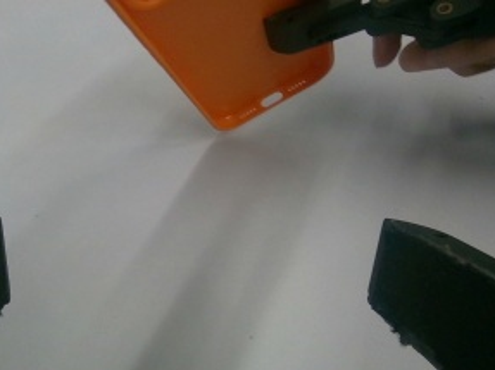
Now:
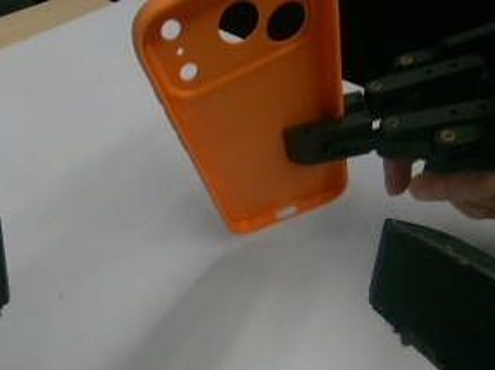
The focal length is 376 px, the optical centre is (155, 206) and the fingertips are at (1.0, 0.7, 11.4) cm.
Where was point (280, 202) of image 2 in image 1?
[264, 90]
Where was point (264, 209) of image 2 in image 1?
[248, 99]
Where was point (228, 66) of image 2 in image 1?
out of view
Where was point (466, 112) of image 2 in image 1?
out of view
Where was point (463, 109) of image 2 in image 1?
out of view
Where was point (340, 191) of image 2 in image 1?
[326, 71]
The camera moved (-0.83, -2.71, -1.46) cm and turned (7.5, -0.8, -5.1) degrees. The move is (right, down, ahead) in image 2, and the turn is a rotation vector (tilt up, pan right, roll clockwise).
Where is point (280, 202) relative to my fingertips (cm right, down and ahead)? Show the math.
Same point in image 1: (264, 90)
Lens distortion: small
Corrected for the turn = (264, 90) rotated by (-7.5, 0.8, 5.1) degrees = (274, 152)
Parallax in y = 152 − 202 = -50 px
Pixels from centre = 152 − 206 = -54 px
Depth = (focal length × move down − pixels from centre × move ahead) ÷ parallax = (376 × (-2.71) − (-54) × (-1.46)) ÷ (-50) = (-1018.96 − 78.84) ÷ (-50) = -1097.8 ÷ (-50) = 22.0 cm
Right of the camera = (x − centre x) × depth ÷ focal length = (280 − 155) × 22.0 ÷ 376 = 7.3 cm
Down from the camera = (y − centre y) × depth ÷ focal length = (202 − 206) × 22.0 ÷ 376 = -0.2 cm
Offset = (right, down, depth) − fingertips = (7.3, -0.2, 22.0) − (1.0, 0.7, 11.4) = (6.3, -0.9, 10.6) cm
Is that point where the fingertips would close? no
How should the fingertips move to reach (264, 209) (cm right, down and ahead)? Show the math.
Same point in image 1: (248, 99)
Lens distortion: small
Corrected for the turn = (248, 99) rotated by (-7.5, 0.8, 5.1) degrees = (258, 159)
Parallax in y = 159 − 209 = -50 px
Pixels from centre = 159 − 206 = -47 px
Depth = (focal length × move down − pixels from centre × move ahead) ÷ parallax = (376 × (-2.71) − (-47) × (-1.46)) ÷ (-50) = (-1018.96 − 68.62) ÷ (-50) = -1087.58 ÷ (-50) = 21.8 cm
Right of the camera = (x − centre x) × depth ÷ focal length = (264 − 155) × 21.8 ÷ 376 = 6.3 cm
Down from the camera = (y − centre y) × depth ÷ focal length = (209 − 206) × 21.8 ÷ 376 = 0.2 cm
Offset = (right, down, depth) − fingertips = (6.3, 0.2, 21.8) − (1.0, 0.7, 11.4) = (5.3, -0.5, 10.4) cm
Is that point where the fingertips would close? no
